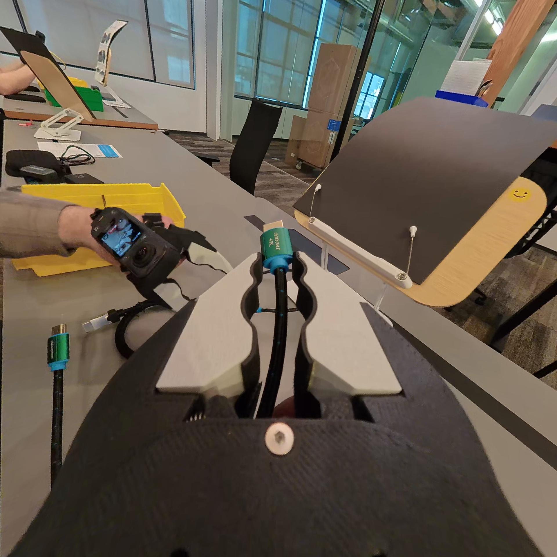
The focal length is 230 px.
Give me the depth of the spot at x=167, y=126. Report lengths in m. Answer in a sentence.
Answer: That's 4.52 meters.
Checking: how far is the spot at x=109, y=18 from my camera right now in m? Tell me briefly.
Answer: Approximately 3.42 meters.
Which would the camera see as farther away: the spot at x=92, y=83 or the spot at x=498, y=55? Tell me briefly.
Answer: Probably the spot at x=92, y=83.
